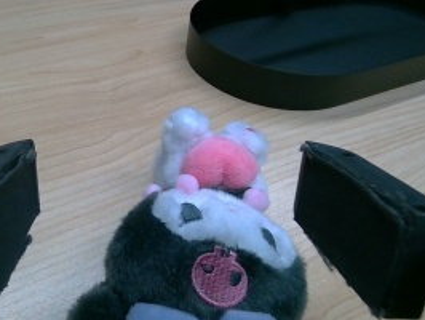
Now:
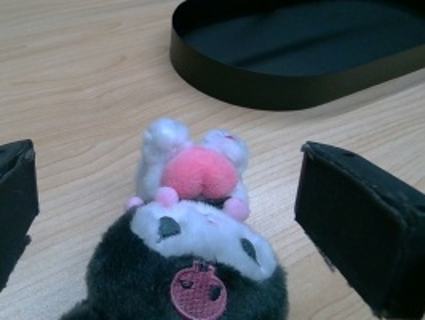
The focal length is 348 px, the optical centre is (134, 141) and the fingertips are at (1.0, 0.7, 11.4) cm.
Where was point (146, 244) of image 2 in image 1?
[168, 227]
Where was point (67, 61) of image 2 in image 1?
[84, 53]
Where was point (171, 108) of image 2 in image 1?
[187, 102]
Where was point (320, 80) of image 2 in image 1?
[337, 81]
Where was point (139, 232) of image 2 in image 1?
[161, 216]
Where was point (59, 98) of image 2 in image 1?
[76, 88]
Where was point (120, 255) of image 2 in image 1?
[142, 237]
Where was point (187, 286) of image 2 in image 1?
[209, 271]
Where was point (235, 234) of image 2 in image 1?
[256, 223]
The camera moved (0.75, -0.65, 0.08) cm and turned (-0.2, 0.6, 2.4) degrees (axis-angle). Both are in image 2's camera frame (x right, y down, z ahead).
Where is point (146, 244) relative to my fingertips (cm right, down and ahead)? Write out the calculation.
Match in image 1: (168, 227)
Lens distortion: small
Without the rotation = (168, 227) rotated by (0.2, -0.6, -2.4) degrees = (168, 224)
Parallax in x = 168 − 146 = 22 px
Pixels from centre = 168 − 134 = 34 px
Depth = (focal length × move right − pixels from centre × move ahead) ÷ parallax = (348 × 0.75 − 34 × 0.08) ÷ 22 = (261 − 2.72) ÷ 22 = 258.28 ÷ 22 = 11.7 cm
Right of the camera = (x − centre x) × depth ÷ focal length = (146 − 134) × 11.7 ÷ 348 = 0.4 cm
Down from the camera = (y − centre y) × depth ÷ focal length = (244 − 141) × 11.7 ÷ 348 = 3.5 cm
Offset = (right, down, depth) − fingertips = (0.4, 3.5, 11.7) − (1.0, 0.7, 11.4) = (-0.6, 2.8, 0.3) cm
If I closed now, would that point be between the fingertips? no
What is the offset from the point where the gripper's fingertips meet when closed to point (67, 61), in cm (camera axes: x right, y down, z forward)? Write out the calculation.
Match in image 1: (84, 53)
Lens distortion: small, but there's too little parallax to triangulate reliably
Depth ≈ 30.3 cm
Right of the camera = (x − centre x) × depth ÷ focal length = (67 − 134) × 30.3 ÷ 348 = -5.8 cm
Down from the camera = (y − centre y) × depth ÷ focal length = (61 − 141) × 30.3 ÷ 348 = -7.0 cm
Offset = (right, down, depth) − fingertips = (-5.8, -7.0, 30.3) − (1.0, 0.7, 11.4) = (-6.8, -7.7, 18.9) cm
If I closed now, would that point be between the fingertips? no
